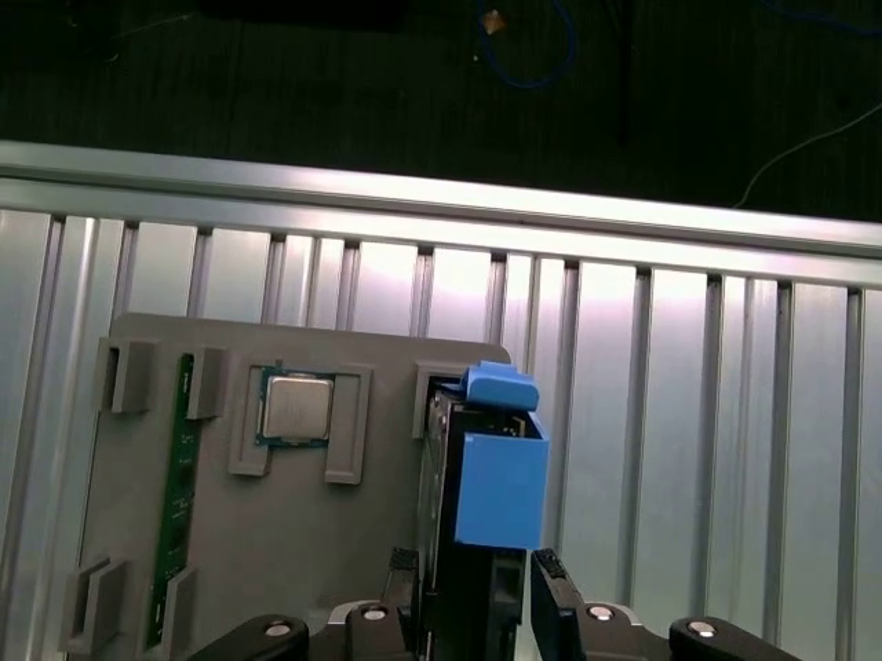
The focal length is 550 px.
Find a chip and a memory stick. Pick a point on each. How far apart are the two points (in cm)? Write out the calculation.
Chip: pixel (296, 408), depth: about 26.6 cm
Memory stick: pixel (177, 470), depth: about 25.2 cm
Gap in the image plane: about 5.9 cm
Depth gap = 26.6 - 25.2 = 1.4 cm
Distance = sqrt(gap in the image plane^2 + depth gap^2) = sqrt(5.9^2 + 1.4^2) = 6.1 cm
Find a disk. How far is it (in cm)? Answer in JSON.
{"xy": [499, 497], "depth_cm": 12.7}
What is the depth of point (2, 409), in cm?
27.8
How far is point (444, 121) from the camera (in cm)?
112.3
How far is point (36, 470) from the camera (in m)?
0.276
